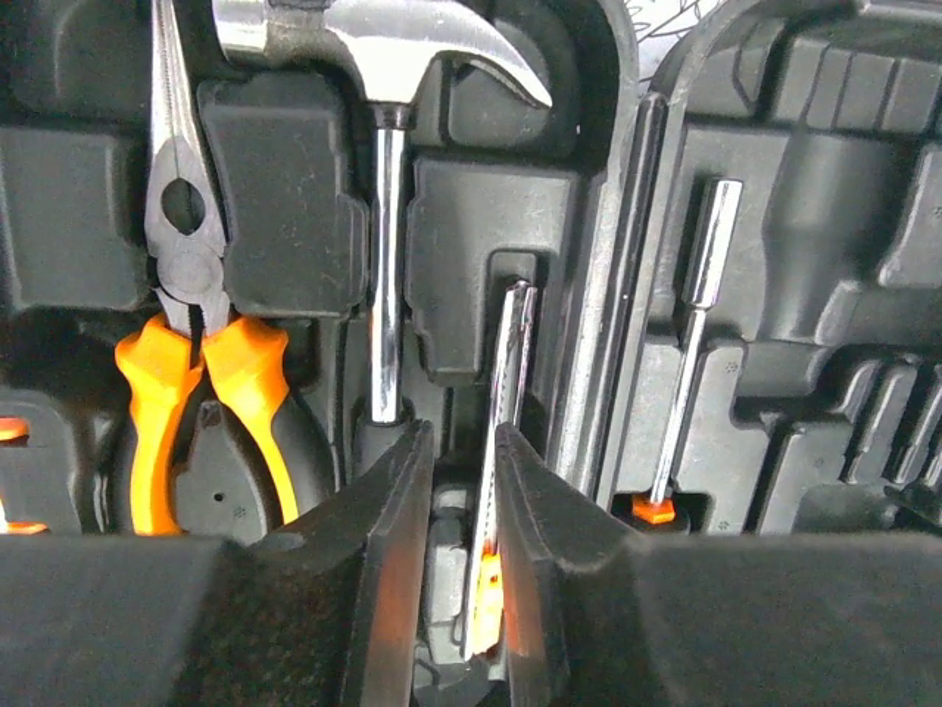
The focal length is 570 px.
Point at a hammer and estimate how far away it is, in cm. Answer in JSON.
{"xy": [384, 43], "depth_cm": 12.1}
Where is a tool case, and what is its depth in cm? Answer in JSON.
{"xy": [805, 102], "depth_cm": 15.3}
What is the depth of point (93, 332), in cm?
15.1
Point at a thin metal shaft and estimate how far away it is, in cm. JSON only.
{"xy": [390, 140], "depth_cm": 13.0}
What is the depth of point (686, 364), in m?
0.162
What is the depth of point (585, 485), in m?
0.165
